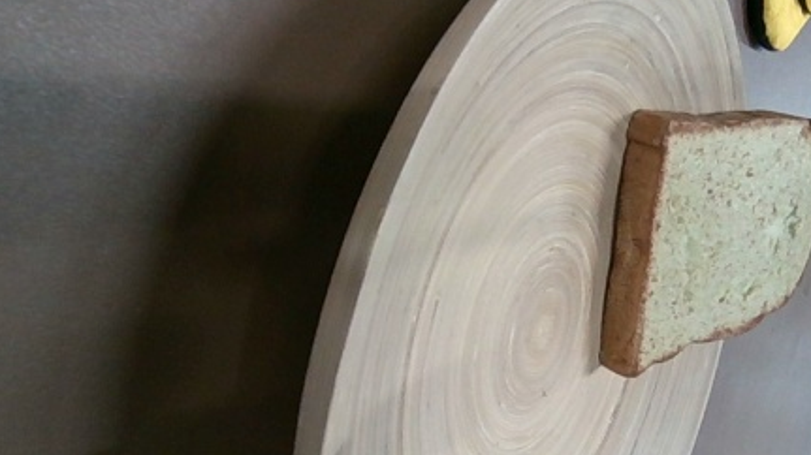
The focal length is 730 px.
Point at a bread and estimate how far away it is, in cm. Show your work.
Pixel: (723, 188)
Opposite edges: (703, 341), (731, 113)
Size in pixels = √((731 - 703)² + (341 - 113)²) = 230 px
Real size ≈ 10.8 cm
Distance = focal length × real size / size in pixels = 730 × 10.8 / 230 = 34.3 cm
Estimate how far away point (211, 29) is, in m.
0.160
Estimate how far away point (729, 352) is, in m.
0.577
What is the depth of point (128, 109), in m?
0.148
